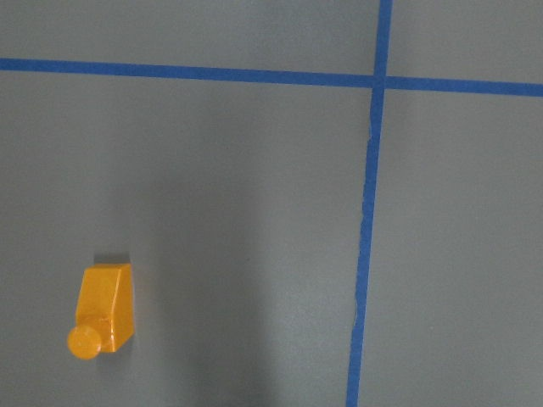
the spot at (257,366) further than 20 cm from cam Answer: yes
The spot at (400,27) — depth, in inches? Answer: 12.6 in
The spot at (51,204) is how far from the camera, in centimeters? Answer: 34.1 cm
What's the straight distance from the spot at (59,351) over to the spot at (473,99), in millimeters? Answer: 422 mm
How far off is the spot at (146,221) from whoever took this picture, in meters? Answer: 0.340 m
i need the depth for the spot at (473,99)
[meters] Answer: 0.322 m
